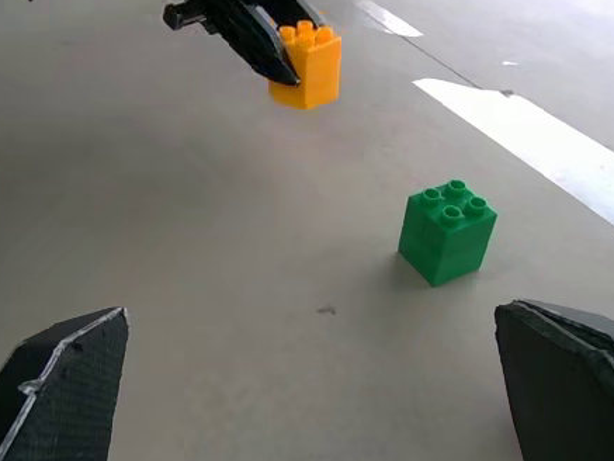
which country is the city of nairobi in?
kenya
i need the depth for the spot at 203,366
Report lengths in cm.
24.0 centimetres
What is the depth value of the spot at 523,4 (cm)?
56.3 centimetres
Given the green cube at 448,229 and the held yellow cube at 307,61, return the one farther from the camera.
the held yellow cube
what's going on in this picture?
a green toy block sits on a plain grey surface between two dark gripper fingers, while another black gripper at the top holds a yellow-orange block.
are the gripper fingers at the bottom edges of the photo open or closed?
they're open, with a wide gap between them.
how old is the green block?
i can't tell its age from a photo.
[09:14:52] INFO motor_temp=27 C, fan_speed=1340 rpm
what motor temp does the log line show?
it shows a motor temp of 27 c.
